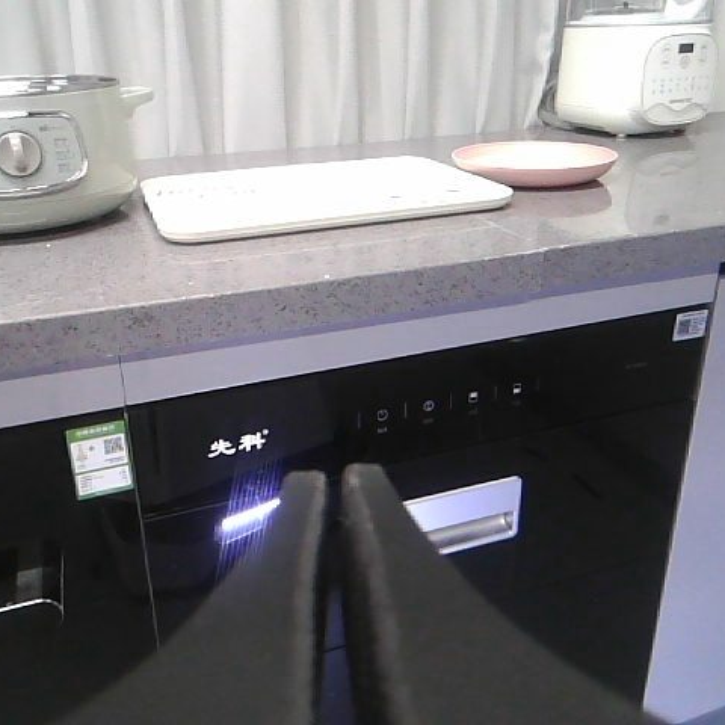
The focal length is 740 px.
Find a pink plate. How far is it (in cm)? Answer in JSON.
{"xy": [518, 154], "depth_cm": 100.0}
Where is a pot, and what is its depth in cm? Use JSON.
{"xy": [2, 154], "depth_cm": 66.6}
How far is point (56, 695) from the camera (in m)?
0.671
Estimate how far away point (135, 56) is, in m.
1.102
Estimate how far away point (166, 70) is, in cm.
110.1
